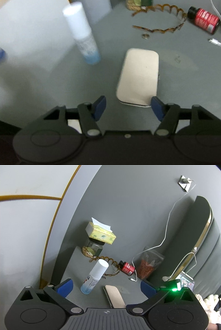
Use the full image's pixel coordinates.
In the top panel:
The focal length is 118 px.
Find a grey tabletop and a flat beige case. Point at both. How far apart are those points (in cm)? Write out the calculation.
Grey tabletop: at (197, 81), depth ~ 20.5 cm
Flat beige case: at (139, 76), depth ~ 21.3 cm
Gap in the image plane ~ 11.8 cm
Depth gap = 21.3 - 20.5 = 0.8 cm
Distance = sqrt(gap in the image plane**2 + depth gap**2) = sqrt(11.8**2 + 0.8**2) = 11.8 cm
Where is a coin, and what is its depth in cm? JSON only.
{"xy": [145, 36], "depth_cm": 28.7}
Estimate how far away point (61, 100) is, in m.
0.21
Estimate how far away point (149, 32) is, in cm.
29.3
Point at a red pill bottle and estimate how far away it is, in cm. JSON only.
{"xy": [204, 19], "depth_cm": 25.6}
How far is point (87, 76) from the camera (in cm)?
23.2
